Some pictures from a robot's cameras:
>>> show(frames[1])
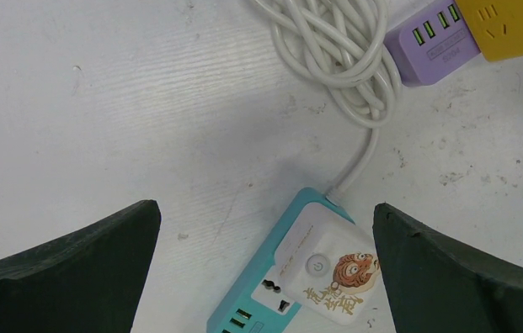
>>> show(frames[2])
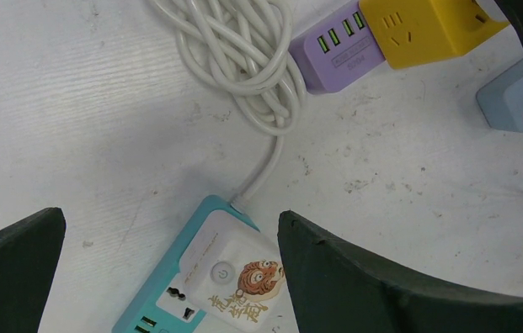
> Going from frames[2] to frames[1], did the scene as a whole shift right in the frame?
yes
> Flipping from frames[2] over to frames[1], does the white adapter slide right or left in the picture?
right
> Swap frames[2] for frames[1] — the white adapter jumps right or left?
right
